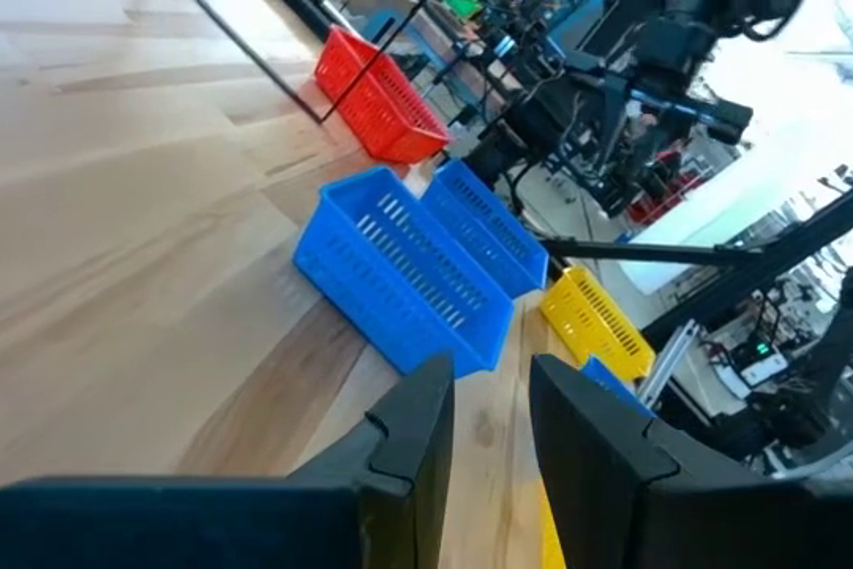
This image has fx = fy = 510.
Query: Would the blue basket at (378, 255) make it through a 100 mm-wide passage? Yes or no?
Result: no
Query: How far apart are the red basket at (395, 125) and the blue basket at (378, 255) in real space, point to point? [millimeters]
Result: The distance separating the red basket at (395, 125) and the blue basket at (378, 255) is roughly 280 mm.
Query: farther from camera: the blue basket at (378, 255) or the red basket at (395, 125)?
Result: Of the blue basket at (378, 255) and the red basket at (395, 125), the more distant from the viewpoint is the red basket.
